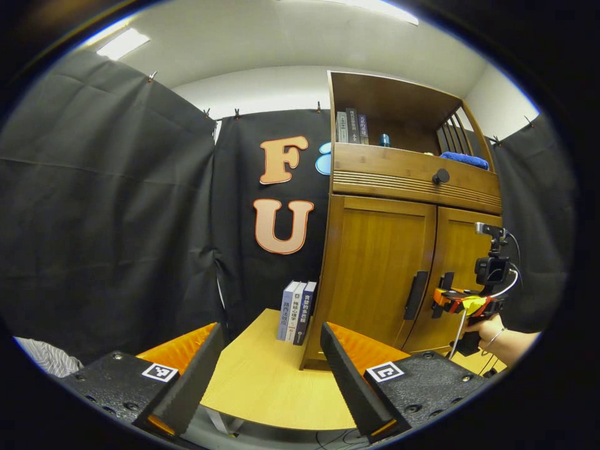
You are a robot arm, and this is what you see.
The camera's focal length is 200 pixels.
### I'd like to know the distance between the small blue bottle at pixel (384, 140) and the round black knob at pixel (440, 176).
It comes to 375 mm.

### I'd like to know the distance between the point at (143, 322) and the point at (144, 346).
It comes to 134 mm.

### I'd like to know the distance between the point at (354, 286) and the point at (399, 147).
It comes to 753 mm.

### I'd like to know the distance between the point at (432, 282) and the point at (198, 236).
It comes to 1030 mm.

### Which is nearest the camera out of the small blue bottle at pixel (384, 140) and the round black knob at pixel (440, 176)?
The round black knob is in front.

### I need to know which of the point at (399, 147) and the point at (284, 297) is farther from the camera.
The point at (399, 147).

### Where along the depth axis is the point at (143, 322), counting from the camera?
The camera is 528 mm from the point at (143, 322).

### camera distance: the point at (354, 286) less than the point at (198, 236)?
Yes

